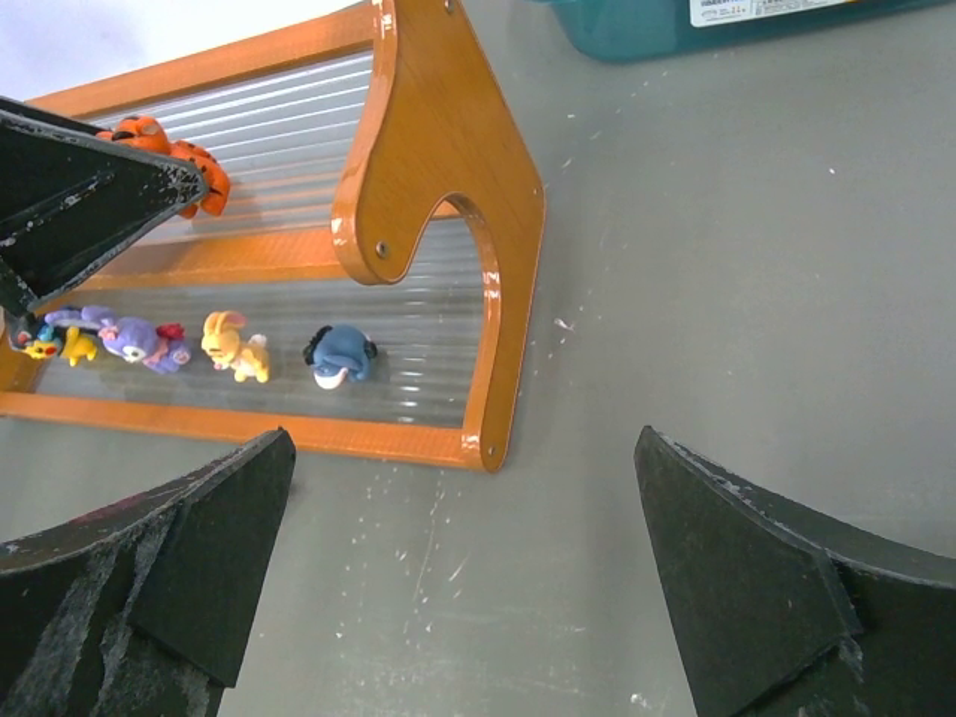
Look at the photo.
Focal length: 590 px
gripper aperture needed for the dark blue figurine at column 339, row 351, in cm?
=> 4.3 cm
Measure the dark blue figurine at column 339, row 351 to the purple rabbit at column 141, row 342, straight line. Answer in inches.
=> 6.5 in
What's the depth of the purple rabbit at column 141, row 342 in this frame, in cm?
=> 40.6 cm
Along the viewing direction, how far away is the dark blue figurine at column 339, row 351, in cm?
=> 34.7 cm
